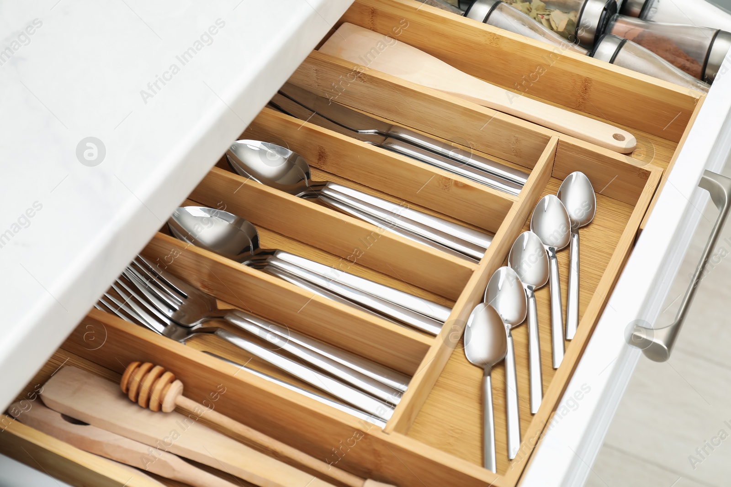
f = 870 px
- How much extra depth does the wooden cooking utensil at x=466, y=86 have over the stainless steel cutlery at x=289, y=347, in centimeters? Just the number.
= 10.4
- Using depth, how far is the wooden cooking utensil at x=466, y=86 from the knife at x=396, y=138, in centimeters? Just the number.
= 6.6
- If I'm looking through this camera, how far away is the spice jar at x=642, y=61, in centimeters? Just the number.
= 66.6
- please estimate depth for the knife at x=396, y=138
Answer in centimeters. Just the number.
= 64.2
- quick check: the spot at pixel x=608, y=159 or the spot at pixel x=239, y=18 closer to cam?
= spot at pixel x=239, y=18
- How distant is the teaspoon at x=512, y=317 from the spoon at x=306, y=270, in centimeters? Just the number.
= 13.8
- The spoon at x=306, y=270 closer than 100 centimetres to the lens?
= Yep.
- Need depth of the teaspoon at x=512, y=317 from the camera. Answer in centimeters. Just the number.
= 56.4
